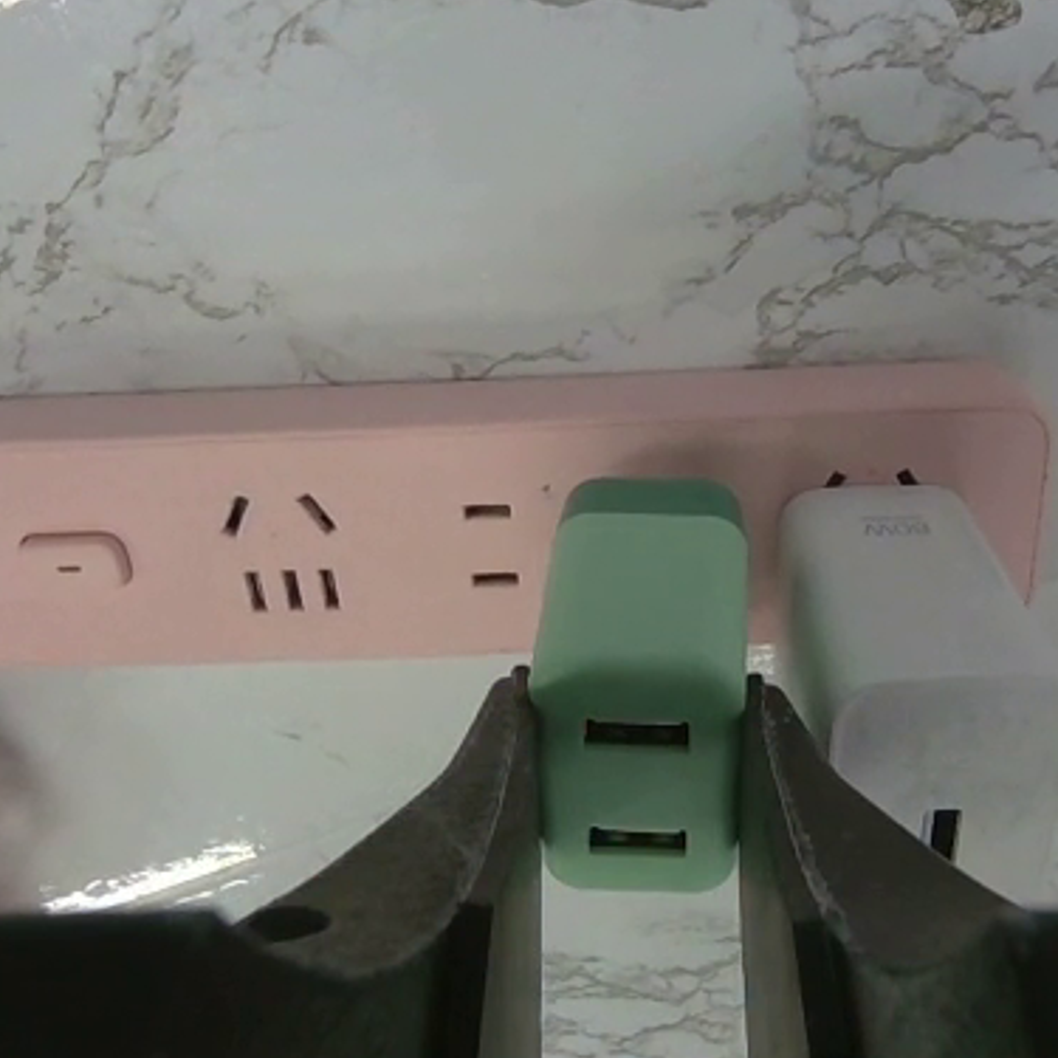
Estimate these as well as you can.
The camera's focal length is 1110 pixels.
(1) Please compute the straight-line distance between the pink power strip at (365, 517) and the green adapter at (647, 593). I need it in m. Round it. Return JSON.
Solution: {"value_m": 0.06}
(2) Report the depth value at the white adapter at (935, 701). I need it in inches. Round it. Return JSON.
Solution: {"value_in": 5}
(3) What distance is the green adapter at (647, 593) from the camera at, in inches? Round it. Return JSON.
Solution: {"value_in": 5}
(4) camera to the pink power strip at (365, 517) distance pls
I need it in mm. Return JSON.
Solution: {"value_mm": 183}
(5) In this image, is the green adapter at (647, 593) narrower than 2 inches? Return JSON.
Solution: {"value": true}
